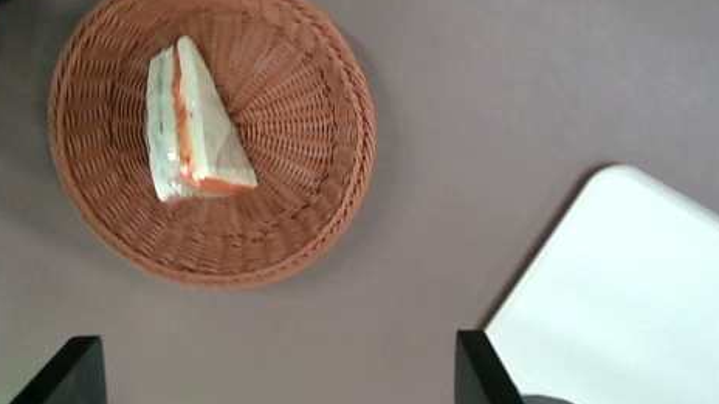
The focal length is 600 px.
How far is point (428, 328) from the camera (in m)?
0.625
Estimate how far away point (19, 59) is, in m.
0.578
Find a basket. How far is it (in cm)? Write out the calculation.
Pixel: (285, 71)
Edge pixels: (50, 126), (374, 126)
Apparent size = 374 - 50 = 324 px
True size: about 28.7 cm
Distance = focal length * true size / apparent size = 600 * 28.7 / 324 = 53.1 cm
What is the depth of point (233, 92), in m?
0.555
